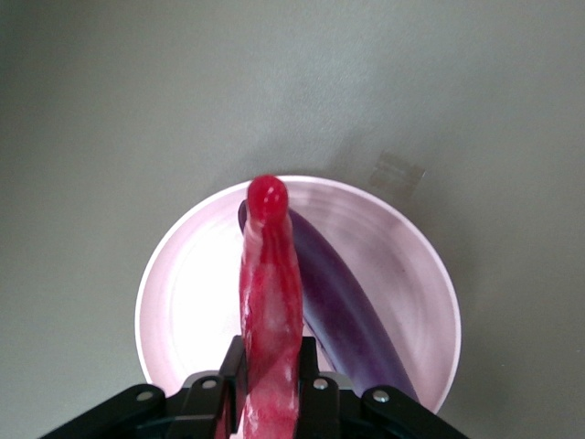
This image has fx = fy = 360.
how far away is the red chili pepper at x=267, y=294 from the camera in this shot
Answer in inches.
5.4 inches
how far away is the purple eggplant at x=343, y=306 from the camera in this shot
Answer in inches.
7.1 inches
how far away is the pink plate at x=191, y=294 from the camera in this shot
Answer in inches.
9.2 inches
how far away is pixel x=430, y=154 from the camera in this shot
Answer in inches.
8.5 inches
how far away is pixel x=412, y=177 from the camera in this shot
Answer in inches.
8.6 inches
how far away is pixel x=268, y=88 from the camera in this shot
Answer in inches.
8.6 inches
